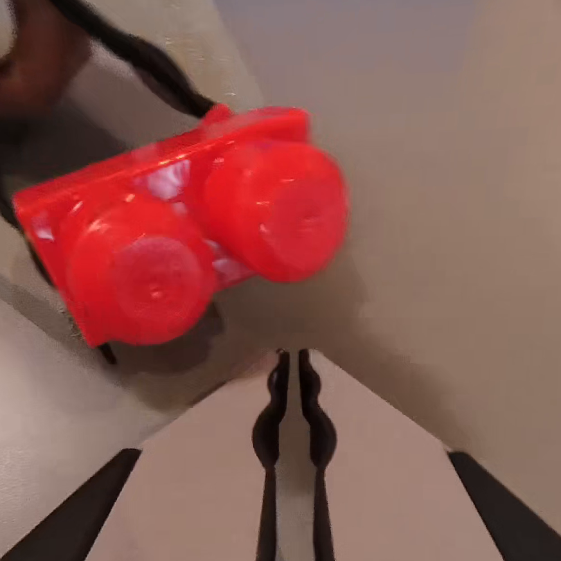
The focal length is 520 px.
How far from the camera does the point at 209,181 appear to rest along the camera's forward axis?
11.5cm

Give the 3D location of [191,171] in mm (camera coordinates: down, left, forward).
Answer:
(-20, 18, 116)

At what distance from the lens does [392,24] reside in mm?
302

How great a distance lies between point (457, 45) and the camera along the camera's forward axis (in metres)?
0.30

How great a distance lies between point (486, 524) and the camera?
0.239 ft

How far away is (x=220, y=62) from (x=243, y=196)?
0.07 meters

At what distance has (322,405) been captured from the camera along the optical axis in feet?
0.34

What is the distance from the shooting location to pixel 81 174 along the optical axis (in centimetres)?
11.7

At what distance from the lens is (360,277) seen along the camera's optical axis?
21.9 cm

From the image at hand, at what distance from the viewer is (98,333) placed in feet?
0.34

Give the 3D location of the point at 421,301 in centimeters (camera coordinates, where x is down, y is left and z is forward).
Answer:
(1.1, -5.8, 21.5)

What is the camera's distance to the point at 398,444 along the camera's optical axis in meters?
0.09

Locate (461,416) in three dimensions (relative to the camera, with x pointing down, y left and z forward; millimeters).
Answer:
(53, -69, 188)
